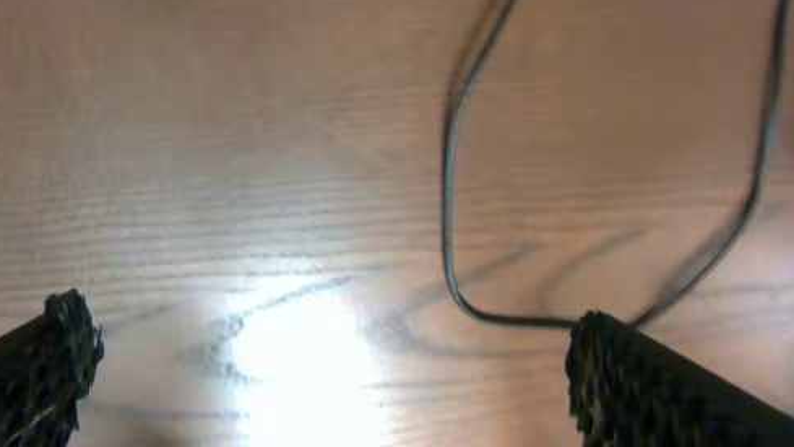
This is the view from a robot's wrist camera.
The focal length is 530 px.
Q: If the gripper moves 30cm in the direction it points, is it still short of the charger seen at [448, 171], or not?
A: No.
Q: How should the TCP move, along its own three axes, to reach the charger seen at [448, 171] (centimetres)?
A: Go 6.7cm right, 6.9cm down and 19.7cm forward.
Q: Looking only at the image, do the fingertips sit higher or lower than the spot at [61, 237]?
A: In the image, the fingertips appear lower than the spot at [61, 237].
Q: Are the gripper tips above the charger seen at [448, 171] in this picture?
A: No.
